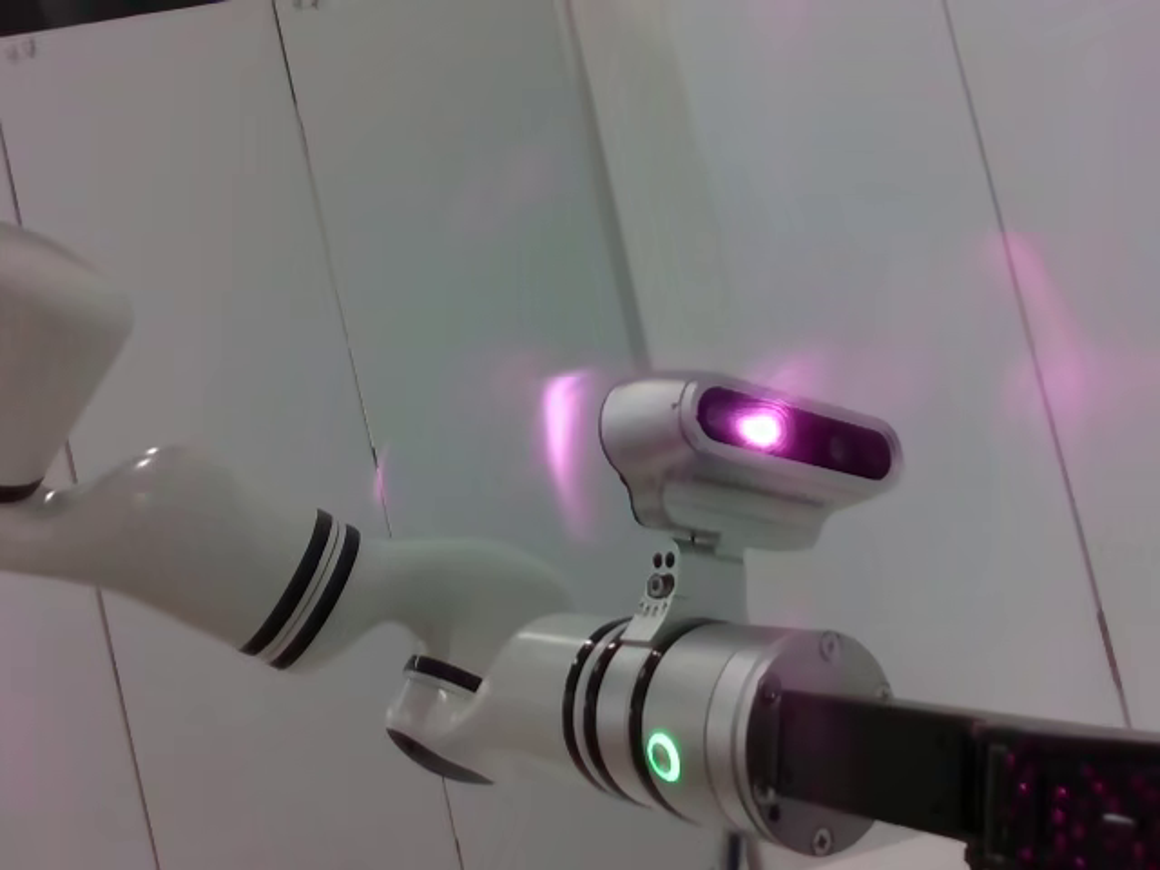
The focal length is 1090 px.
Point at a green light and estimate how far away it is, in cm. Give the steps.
Position in the image: (662, 753)
Opposite edges: (659, 730), (667, 782)
Size in pixels = √((667 − 659)² + (782 − 730)²) = 53 px
True size ≈ 1.5 cm
Depth = focal length × true size ÷ size in pixels = 1090 × 1.5 ÷ 53 = 30.8 cm
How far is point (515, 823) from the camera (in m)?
1.208
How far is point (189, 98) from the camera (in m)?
1.327
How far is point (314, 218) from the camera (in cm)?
131.6
